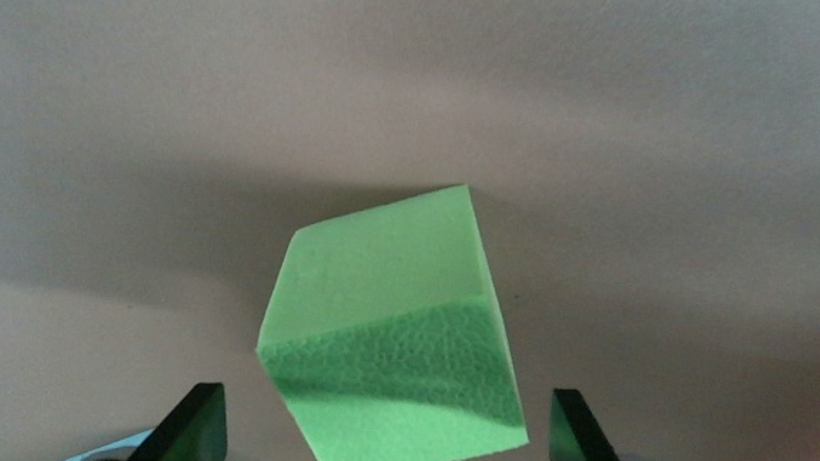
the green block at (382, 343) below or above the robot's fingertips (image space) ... above
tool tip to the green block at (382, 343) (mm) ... 42
